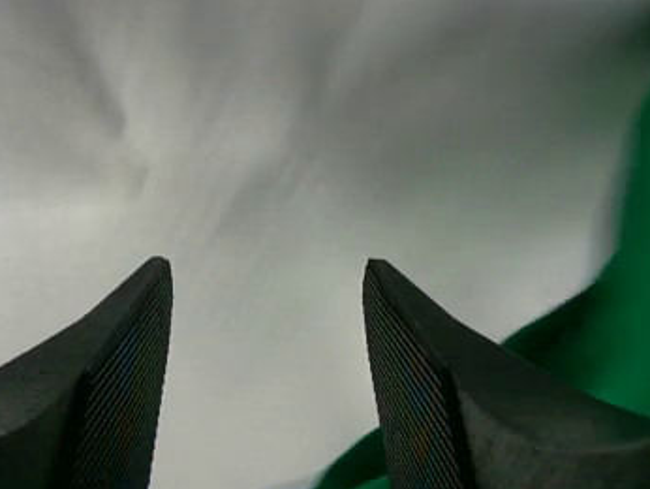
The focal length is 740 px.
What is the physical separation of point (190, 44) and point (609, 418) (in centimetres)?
8.6

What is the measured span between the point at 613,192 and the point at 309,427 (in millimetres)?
212

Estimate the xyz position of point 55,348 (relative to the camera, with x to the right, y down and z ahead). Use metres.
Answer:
(-0.035, 0.014, 0.096)

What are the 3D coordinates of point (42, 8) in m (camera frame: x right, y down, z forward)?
(-0.042, -0.035, 0.104)

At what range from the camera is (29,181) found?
0.138m

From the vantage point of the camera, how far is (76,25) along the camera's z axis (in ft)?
0.359

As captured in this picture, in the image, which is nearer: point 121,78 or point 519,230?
point 121,78

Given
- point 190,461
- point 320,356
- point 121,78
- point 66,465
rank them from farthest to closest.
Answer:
1. point 190,461
2. point 320,356
3. point 121,78
4. point 66,465

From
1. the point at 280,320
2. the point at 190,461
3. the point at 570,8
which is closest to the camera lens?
the point at 570,8

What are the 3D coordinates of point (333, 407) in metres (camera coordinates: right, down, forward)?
(0.004, 0.082, 0.384)

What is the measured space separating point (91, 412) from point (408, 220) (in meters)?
0.149

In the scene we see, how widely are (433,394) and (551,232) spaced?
19.9 centimetres

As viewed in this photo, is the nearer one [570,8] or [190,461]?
[570,8]

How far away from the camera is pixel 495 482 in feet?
0.212

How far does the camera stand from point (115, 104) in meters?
0.129

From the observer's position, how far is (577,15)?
159 millimetres

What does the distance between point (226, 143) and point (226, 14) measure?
0.037 metres

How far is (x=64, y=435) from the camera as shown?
70mm

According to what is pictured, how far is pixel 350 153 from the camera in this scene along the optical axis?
173 millimetres

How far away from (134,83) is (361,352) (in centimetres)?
20.9

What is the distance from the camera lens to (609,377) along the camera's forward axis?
6.39 inches

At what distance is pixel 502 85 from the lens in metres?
0.172

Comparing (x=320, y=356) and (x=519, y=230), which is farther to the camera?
(x=320, y=356)
